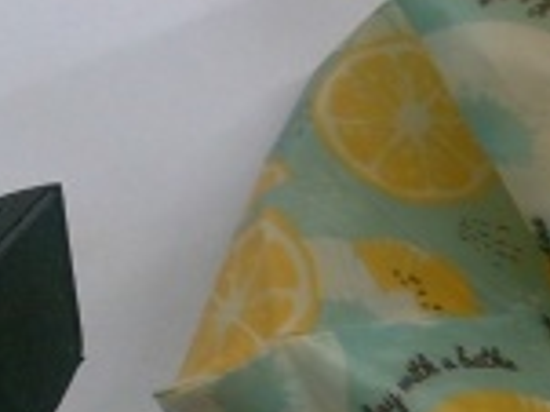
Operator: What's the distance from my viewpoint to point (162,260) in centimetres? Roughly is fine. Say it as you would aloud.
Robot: Twenty-two centimetres
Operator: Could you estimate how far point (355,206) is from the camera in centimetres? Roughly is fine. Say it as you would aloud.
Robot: Twenty centimetres
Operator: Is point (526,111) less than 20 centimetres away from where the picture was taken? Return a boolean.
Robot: True
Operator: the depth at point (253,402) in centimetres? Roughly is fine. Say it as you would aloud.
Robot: Seventeen centimetres
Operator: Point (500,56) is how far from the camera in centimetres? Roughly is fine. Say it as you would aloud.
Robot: Sixteen centimetres
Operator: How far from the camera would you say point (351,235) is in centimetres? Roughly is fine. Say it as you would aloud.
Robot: Nineteen centimetres
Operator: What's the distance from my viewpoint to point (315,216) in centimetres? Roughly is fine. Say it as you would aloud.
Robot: Nineteen centimetres
